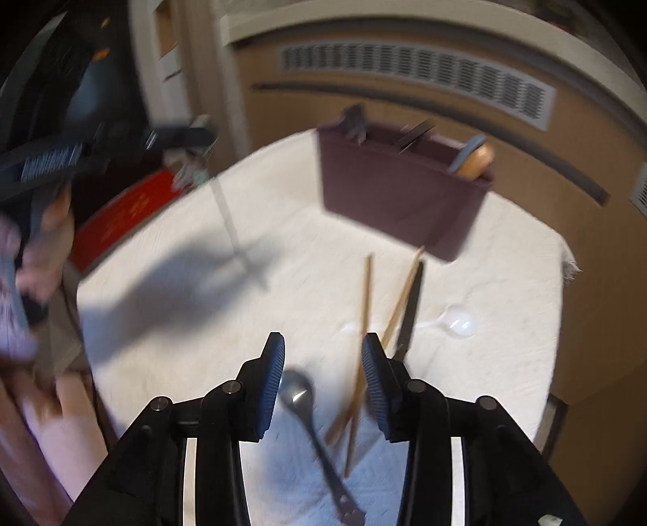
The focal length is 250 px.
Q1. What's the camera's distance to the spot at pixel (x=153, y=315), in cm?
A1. 22.0 centimetres

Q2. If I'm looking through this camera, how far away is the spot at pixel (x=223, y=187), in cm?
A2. 36.6 centimetres

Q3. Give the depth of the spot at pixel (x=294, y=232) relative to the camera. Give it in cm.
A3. 28.7 centimetres

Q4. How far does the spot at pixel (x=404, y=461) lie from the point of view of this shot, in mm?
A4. 134 millimetres

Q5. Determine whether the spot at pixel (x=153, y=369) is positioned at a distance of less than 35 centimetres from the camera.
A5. Yes

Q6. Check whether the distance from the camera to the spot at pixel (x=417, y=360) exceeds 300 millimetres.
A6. No

